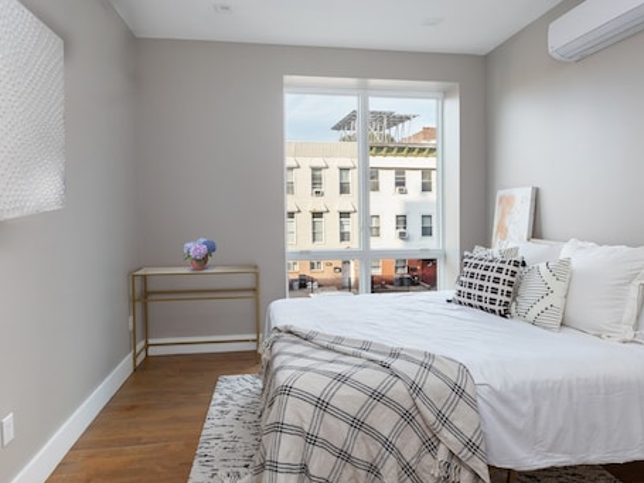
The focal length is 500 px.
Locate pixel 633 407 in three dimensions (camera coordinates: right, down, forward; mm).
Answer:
(1217, 647, 1925)

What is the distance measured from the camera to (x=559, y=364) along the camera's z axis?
1929mm

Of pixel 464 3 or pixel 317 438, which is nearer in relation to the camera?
pixel 317 438

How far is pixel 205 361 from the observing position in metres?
4.04

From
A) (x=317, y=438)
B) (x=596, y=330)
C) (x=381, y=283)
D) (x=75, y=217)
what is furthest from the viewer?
(x=381, y=283)

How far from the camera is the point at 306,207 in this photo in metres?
4.65

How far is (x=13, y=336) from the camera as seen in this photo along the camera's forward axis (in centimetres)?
207

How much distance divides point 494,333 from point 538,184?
1834 millimetres

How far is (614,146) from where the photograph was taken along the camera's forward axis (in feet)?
9.58

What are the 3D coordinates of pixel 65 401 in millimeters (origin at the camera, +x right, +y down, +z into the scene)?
(-1329, 831, 2597)

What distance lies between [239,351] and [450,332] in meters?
2.41

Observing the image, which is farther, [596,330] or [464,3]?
[464,3]

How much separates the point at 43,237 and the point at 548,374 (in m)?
2.29

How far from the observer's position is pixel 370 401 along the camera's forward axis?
5.66 feet

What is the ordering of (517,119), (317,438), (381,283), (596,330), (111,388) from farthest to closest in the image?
(381,283) → (517,119) → (111,388) → (596,330) → (317,438)

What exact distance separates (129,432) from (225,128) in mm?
2540

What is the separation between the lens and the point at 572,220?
3333mm

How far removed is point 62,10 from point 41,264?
1.34 m

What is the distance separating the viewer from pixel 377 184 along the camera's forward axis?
4.76 m

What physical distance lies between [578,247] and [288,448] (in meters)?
2.08

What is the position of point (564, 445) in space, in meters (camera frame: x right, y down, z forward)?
(0.92, 0.77, 1.87)

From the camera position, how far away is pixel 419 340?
2.25 metres
